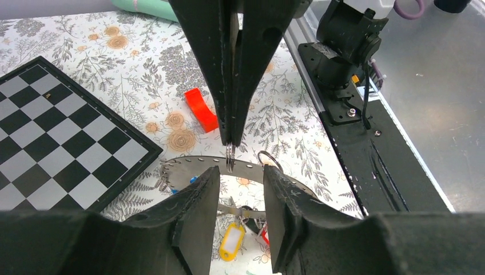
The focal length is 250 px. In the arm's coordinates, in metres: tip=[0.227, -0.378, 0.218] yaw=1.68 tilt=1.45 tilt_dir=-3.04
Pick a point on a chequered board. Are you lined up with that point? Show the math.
Chequered board: at (76, 154)
Going straight down, the gripper lands at: (239, 239)
Error right in the image: about -0.234 m
Error up in the image: about 0.107 m
Image right, in the arm's axes = (cos(yaw), sin(yaw)) = (cos(1.68), sin(1.68)) = (-0.109, 0.994)
Image up, in the arm's axes = (-sin(yaw), cos(yaw)) = (-0.994, -0.109)
Move = error right * image right + error up * image up = -0.234 * (-0.109, 0.994) + 0.107 * (-0.994, -0.109) = (-0.081, -0.244) m
Goal = tip + move = (0.227, -0.378) + (-0.081, -0.244) = (0.146, -0.622) m
Length of the move = sqrt((-0.081)^2 + (-0.244)^2) = 0.257 m
Lined up (within 0.02 m)? 0.257 >= 0.02, so no
